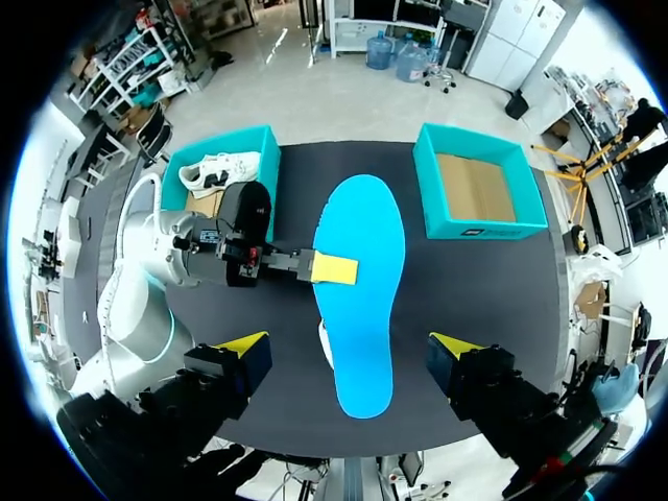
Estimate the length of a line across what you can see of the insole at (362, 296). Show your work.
Actual size ~ 7.3 cm
Edge pixels: (315, 296), (395, 296)
Apparent size = 395 - 315 = 80 px
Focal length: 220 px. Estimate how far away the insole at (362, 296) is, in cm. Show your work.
Depth = focal length * actual size / apparent size = 220 * 7.3 / 80 = 20.1 cm
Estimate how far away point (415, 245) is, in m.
0.570
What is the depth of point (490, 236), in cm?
54.2
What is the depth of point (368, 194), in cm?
21.5
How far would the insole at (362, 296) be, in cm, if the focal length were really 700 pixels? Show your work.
Depth = focal length * actual size / apparent size = 700 * 7.3 / 80 = 63.9 cm
